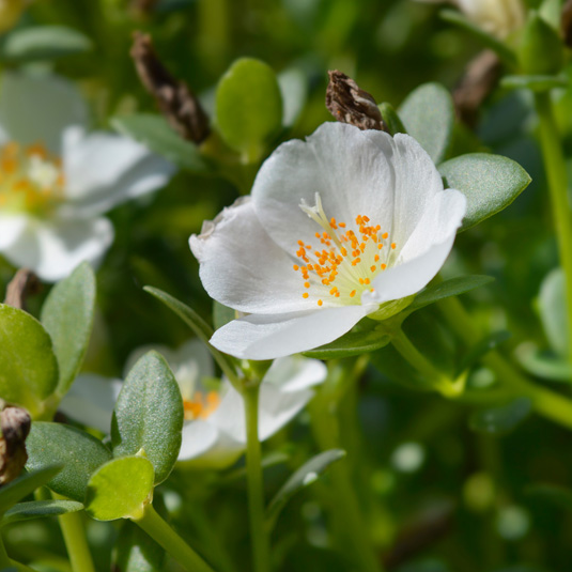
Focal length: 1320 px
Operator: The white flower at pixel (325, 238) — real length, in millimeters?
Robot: About 28 millimeters.
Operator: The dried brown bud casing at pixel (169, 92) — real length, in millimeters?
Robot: About 14 millimeters.
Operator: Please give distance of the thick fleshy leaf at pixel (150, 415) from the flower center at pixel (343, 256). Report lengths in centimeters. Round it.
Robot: About 3 centimeters.
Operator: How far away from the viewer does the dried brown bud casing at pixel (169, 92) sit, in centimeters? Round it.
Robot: About 15 centimeters.
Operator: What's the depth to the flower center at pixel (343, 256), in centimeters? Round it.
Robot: About 14 centimeters.
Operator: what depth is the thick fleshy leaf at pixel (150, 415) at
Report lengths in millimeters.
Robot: About 124 millimeters.
